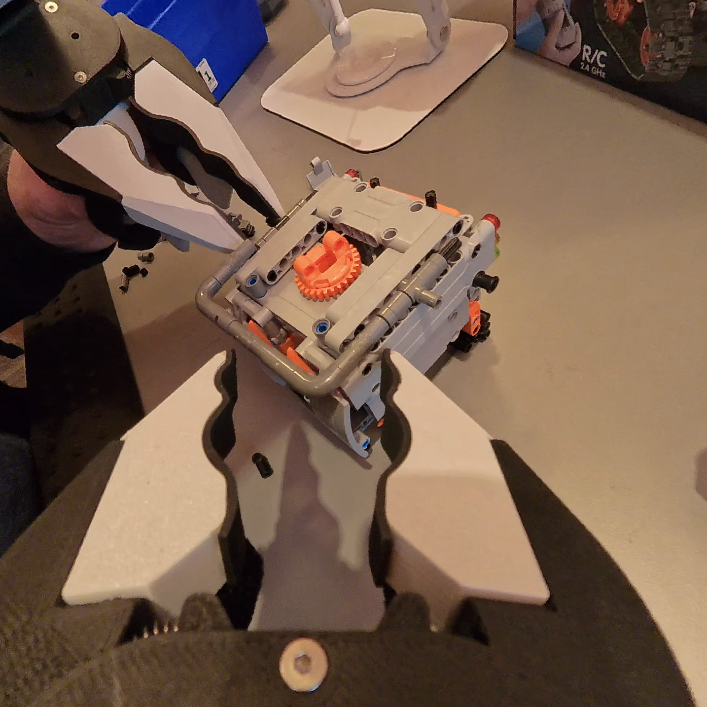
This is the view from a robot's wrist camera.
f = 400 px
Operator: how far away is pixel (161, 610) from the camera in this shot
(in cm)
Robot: around 5.6 centimetres
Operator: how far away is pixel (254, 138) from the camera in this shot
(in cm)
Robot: around 45.5 centimetres
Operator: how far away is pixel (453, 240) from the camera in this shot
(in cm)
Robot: around 16.4 centimetres
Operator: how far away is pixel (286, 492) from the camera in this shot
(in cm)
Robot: around 23.3 centimetres
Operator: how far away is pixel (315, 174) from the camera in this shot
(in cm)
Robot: around 36.7 centimetres
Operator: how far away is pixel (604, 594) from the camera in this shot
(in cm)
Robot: around 6.3 centimetres
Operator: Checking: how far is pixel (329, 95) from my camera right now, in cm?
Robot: around 44.1 centimetres
